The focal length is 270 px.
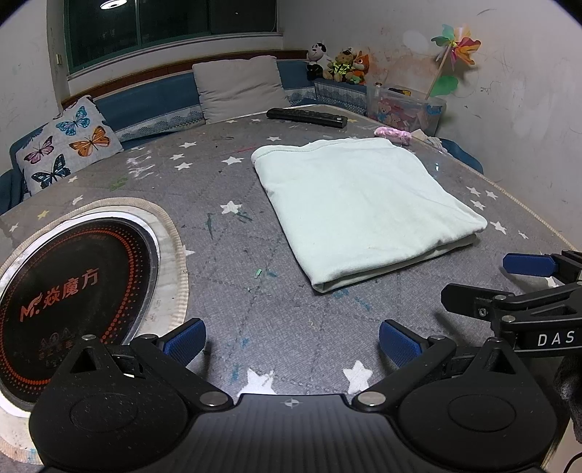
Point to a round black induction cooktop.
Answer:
(62, 301)

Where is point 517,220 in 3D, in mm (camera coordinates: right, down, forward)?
(306, -47, 273)

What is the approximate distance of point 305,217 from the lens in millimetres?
235

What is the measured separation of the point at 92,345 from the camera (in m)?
0.071

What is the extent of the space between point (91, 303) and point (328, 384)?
0.202 meters

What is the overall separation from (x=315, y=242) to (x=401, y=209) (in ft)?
0.284

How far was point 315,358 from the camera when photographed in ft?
0.518

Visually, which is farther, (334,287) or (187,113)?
(187,113)

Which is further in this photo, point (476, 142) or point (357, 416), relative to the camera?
point (476, 142)

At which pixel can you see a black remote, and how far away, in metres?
[305, 117], 0.483 metres

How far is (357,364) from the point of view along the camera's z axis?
0.154 meters

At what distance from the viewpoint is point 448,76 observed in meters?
0.998

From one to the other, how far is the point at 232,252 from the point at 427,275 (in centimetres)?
16.5

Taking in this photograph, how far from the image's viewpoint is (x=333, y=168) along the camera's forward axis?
0.924 feet

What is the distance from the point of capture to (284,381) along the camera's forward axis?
5.78 inches

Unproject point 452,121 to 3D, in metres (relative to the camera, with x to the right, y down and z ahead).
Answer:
(0.928, -0.780, 1.236)

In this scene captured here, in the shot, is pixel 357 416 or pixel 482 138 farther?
pixel 482 138

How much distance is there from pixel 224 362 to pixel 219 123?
49.0 cm

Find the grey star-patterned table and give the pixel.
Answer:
(225, 203)

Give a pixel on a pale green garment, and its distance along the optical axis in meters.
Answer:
(360, 207), 0.238 meters

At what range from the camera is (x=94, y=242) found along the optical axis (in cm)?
24.1
